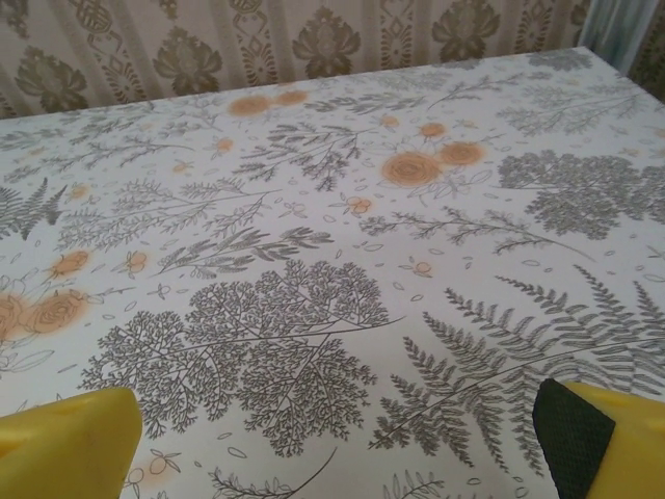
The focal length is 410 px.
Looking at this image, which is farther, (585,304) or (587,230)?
(587,230)

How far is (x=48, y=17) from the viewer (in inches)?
14.36

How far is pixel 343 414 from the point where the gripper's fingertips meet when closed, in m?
0.092

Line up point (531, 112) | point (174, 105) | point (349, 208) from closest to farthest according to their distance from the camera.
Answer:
point (349, 208) < point (531, 112) < point (174, 105)

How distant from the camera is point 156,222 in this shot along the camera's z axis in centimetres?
28.0

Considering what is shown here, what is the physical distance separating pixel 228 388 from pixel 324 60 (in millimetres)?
340

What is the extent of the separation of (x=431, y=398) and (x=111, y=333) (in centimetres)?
17.0

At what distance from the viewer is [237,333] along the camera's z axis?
211mm

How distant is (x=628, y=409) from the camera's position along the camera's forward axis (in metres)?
0.075

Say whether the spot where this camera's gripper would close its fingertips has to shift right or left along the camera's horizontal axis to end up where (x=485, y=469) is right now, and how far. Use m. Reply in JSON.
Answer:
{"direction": "right", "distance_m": 0.057}

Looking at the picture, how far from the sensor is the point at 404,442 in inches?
6.56

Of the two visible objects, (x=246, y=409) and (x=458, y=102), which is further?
(x=458, y=102)

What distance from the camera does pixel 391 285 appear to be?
22.4 cm

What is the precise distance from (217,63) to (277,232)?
0.241 m

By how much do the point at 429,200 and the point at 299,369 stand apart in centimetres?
14.2

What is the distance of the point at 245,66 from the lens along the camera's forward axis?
409mm

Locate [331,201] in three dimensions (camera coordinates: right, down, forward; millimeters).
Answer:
(-2, -33, 277)

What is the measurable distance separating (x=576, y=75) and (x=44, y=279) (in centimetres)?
45.6

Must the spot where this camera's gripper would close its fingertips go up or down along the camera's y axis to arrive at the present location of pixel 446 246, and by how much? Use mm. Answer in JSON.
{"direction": "up", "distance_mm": 37}

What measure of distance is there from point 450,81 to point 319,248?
23.9 cm

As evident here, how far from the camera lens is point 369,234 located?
0.831 ft

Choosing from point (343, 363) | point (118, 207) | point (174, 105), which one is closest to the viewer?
point (343, 363)

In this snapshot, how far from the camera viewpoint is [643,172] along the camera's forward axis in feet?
0.885

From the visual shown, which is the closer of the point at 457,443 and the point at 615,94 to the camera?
the point at 457,443

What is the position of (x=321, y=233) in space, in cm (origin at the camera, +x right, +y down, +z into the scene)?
(-0.9, -1.0, 25.7)

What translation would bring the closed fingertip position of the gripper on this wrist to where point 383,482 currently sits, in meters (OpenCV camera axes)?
(0.018, 0.055, 0.064)

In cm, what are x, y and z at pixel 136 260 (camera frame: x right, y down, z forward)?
(-12.6, 0.7, 25.6)
